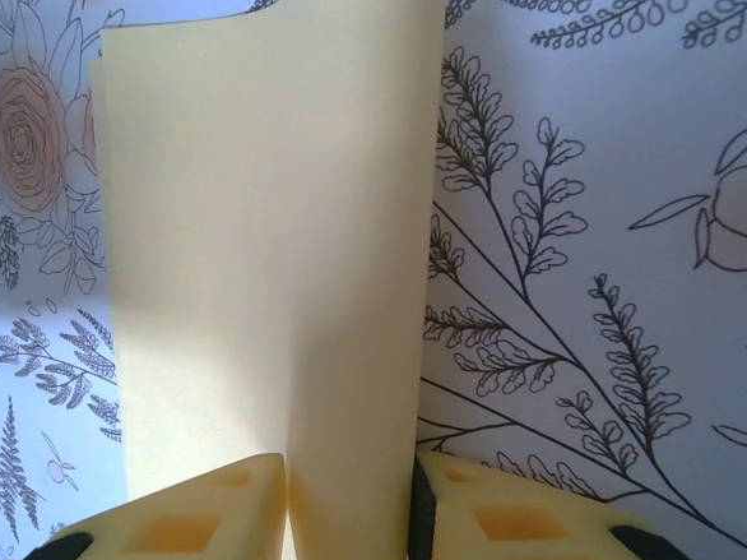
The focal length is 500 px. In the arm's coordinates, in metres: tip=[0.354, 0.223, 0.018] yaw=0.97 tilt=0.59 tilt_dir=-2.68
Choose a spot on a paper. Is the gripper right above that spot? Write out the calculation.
Paper: pixel (352, 232)
Going straight down, the gripper lands at: (349, 473)
Offset right in the picture ≈ 0.001 m
Offset up in the picture ≈ 0.045 m
Picture right, in the arm's axes = (cos(yaw), sin(yaw)) = (cos(0.97), sin(0.97)) = (0.565, 0.825)
Picture up, in the arm's axes = (-sin(yaw), cos(yaw)) = (-0.825, 0.565)
Move = offset right × picture right + offset up × picture up = 0.001 × (0.565, 0.825) + 0.045 × (-0.825, 0.565) = (-0.037, 0.026) m
New position = tip + move = (0.354, 0.223) + (-0.037, 0.026) = (0.317, 0.249) m
Distance to move = √((-0.037)² + 0.026²) = 0.045 m
Lined up (within 0.02 m)? 0.045 ≥ 0.02, so no
